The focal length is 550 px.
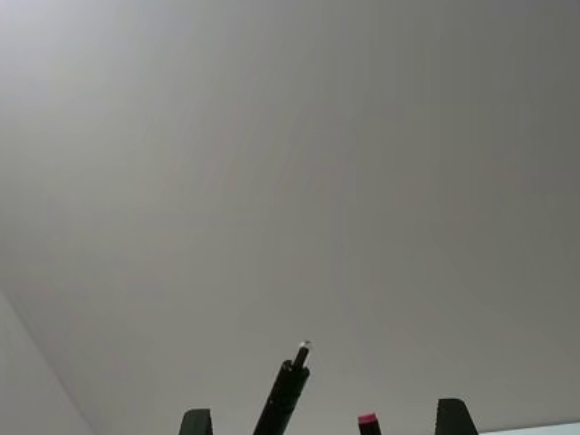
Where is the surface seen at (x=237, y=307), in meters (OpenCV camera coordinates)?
(-0.068, 0.118, 0.706)

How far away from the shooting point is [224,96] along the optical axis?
1.965 feet

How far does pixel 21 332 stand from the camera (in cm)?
97.4

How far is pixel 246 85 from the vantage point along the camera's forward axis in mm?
581

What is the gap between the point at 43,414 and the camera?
951mm

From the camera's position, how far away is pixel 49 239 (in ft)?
2.800

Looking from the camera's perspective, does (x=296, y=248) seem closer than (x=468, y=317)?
No

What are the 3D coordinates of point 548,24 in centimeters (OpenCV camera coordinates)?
(19.8, -14.8, 42.2)

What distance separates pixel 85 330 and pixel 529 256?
2.322ft

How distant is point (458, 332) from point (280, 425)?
38.4 centimetres

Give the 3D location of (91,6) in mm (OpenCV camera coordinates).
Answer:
(-226, -239, 649)

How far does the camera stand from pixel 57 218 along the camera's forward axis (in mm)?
823

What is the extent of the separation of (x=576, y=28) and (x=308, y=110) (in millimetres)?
246

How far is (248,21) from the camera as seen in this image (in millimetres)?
554

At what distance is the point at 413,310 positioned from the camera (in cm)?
57.4

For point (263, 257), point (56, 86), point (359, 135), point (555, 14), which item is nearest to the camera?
point (555, 14)

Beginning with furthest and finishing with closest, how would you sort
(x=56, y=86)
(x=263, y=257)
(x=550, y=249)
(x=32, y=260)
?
(x=32, y=260)
(x=56, y=86)
(x=263, y=257)
(x=550, y=249)

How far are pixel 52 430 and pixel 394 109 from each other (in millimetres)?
830

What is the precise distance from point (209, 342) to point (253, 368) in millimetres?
74

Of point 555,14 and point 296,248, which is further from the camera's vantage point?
point 296,248

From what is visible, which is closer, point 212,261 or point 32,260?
point 212,261

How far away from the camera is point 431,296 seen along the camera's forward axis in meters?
0.558

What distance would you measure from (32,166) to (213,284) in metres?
0.328
